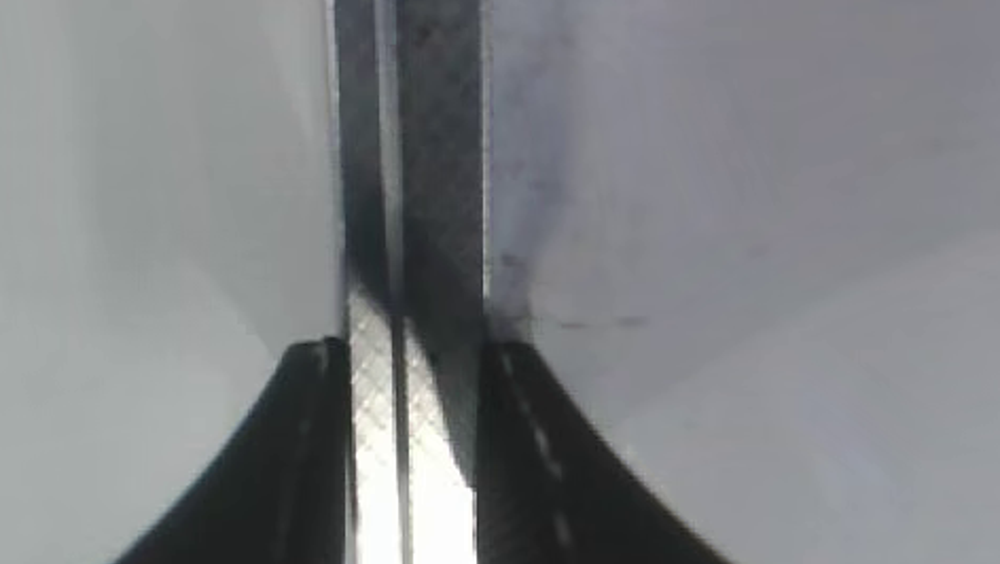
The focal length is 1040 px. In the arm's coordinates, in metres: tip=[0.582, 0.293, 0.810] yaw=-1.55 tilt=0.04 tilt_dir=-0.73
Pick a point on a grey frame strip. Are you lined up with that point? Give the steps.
Grey frame strip: at (401, 96)
Going straight down, the gripper lands at: (411, 414)
Gap right in the picture ≈ -0.001 m
Gap up in the picture ≈ 0.038 m
Picture right, in the arm's axes = (cos(yaw), sin(yaw)) = (cos(-1.55), sin(-1.55)) = (0.021, -1.000)
Picture up, in the arm's axes = (-sin(yaw), cos(yaw)) = (1.000, 0.021)
Move = gap right × picture right + gap up × picture up = -0.001 × (0.021, -1.000) + 0.038 × (1.000, 0.021) = (0.038, 0.002) m
New position = tip + move = (0.582, 0.293) + (0.038, 0.002) = (0.620, 0.295) m
Length of the move = √(0.038² + 0.002²) = 0.038 m
Lined up (within 0.02 m)? 0.038 ≥ 0.02, so no
